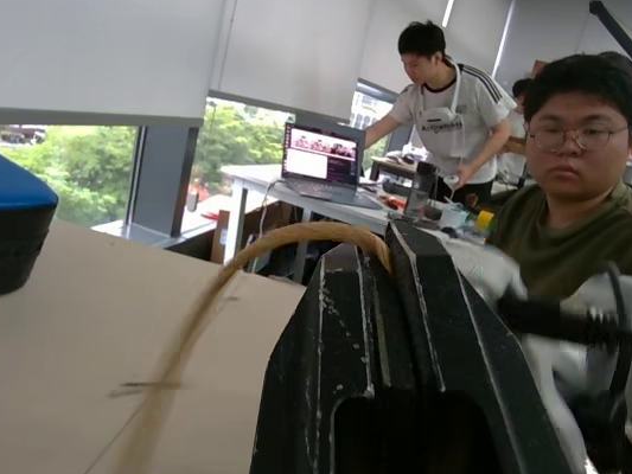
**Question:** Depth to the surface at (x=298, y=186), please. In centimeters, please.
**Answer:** Approximately 157.9 cm.

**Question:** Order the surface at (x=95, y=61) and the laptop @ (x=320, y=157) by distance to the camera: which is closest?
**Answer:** The surface at (x=95, y=61).

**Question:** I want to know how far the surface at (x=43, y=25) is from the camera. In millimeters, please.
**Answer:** Approximately 881 mm.

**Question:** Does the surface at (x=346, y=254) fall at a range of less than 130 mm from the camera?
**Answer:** Yes.

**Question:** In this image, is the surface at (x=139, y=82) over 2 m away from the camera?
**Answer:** No.

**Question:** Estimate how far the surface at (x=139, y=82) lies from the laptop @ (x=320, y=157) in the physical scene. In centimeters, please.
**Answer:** Approximately 69.6 cm.

